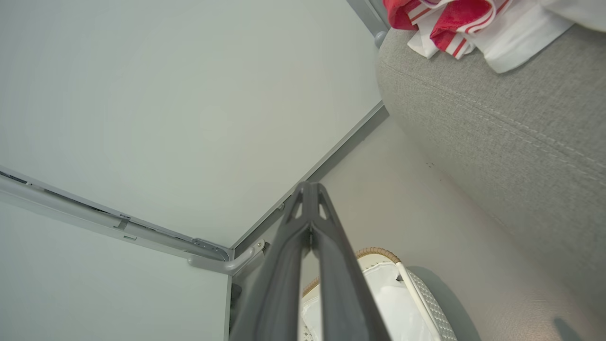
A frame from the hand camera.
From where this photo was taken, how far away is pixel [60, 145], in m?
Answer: Approximately 0.643 m.
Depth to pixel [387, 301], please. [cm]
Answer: Approximately 48.0 cm.
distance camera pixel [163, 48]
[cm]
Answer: Approximately 55.6 cm.
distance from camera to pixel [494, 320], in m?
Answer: Approximately 0.378 m.
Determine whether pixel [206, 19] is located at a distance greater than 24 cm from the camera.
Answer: Yes.
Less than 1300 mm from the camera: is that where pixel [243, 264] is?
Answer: Yes.
